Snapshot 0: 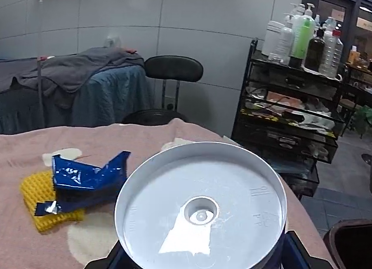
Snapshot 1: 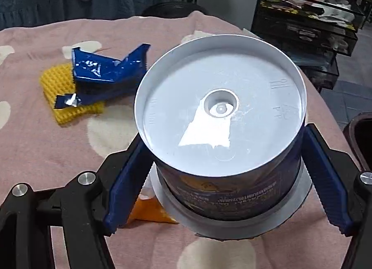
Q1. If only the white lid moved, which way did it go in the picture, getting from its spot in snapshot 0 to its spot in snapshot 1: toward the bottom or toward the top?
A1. toward the top

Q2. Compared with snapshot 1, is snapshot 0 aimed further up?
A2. yes

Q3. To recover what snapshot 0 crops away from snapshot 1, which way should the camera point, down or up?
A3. down

